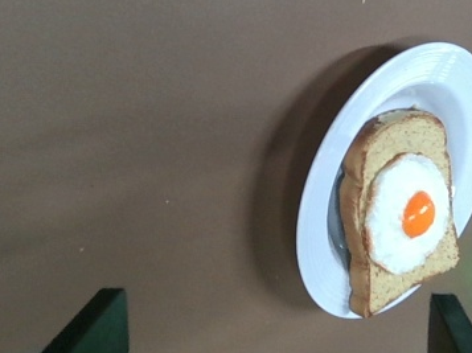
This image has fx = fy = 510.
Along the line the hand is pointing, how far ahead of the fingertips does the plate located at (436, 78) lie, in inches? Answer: 8.5 in.
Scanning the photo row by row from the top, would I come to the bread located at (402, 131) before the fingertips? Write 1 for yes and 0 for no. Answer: 1.
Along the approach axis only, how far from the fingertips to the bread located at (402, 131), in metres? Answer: It's 0.218 m.
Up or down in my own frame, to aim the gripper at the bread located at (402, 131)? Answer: In the end effector's frame, pointing straight at the bread located at (402, 131) requires the gripper to move up.
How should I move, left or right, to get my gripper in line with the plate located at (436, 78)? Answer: The plate located at (436, 78)? right.
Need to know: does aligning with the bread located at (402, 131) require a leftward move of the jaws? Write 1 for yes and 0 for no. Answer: 0
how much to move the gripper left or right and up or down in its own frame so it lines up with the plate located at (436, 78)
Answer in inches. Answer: Move the gripper 4.0 in to the right and 3.1 in up.
